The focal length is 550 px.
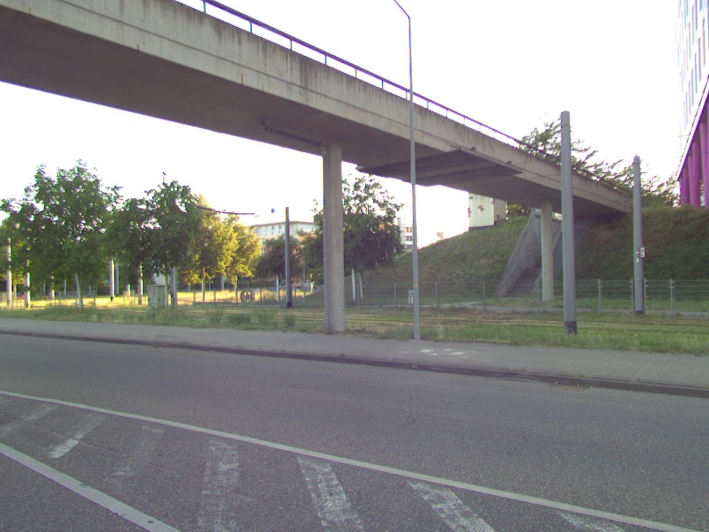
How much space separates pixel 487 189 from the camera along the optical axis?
27.5 meters

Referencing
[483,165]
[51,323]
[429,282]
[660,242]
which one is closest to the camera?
[483,165]

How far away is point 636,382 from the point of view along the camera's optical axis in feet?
27.7

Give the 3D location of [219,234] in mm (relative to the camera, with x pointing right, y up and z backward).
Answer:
(-13414, 2982, -55035)

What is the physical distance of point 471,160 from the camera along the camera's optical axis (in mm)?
20898

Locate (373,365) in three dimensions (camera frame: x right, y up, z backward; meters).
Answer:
(0.38, -1.93, -11.04)

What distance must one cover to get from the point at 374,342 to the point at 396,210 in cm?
2139

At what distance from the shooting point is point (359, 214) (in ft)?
120

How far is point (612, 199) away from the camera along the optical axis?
36.2m

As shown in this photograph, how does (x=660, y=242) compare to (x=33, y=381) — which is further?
(x=660, y=242)

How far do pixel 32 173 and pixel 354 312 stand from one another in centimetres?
1813

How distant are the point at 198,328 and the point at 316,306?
17828 mm

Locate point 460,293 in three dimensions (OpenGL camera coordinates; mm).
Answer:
(7343, -1829, -38556)

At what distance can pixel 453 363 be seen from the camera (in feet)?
34.6

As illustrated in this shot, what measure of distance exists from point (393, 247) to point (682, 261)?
16403 millimetres

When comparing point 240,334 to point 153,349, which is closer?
point 153,349

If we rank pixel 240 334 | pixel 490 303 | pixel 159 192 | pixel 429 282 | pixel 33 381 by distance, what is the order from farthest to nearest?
pixel 429 282 → pixel 490 303 → pixel 159 192 → pixel 240 334 → pixel 33 381

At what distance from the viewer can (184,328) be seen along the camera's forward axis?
1953 cm

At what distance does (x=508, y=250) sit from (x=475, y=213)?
22.4 feet

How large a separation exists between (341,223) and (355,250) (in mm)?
16448

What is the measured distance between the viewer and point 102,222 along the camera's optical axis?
26.9m

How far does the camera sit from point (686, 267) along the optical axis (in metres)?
31.4
